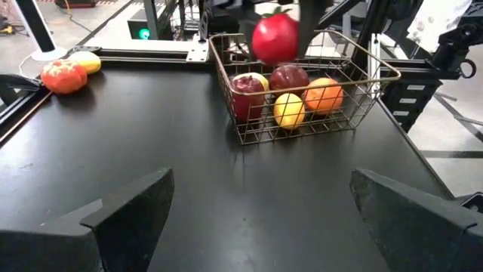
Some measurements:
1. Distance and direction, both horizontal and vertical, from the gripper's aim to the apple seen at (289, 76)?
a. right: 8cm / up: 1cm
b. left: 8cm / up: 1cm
a.
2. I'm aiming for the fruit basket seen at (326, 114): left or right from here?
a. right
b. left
a.
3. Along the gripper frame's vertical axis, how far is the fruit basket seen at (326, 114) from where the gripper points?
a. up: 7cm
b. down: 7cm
b.
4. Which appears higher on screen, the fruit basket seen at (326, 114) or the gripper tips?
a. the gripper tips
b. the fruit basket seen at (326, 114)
b.
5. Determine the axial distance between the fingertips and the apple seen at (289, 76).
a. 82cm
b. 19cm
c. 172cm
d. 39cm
d.
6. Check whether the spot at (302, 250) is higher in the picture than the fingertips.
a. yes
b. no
b.
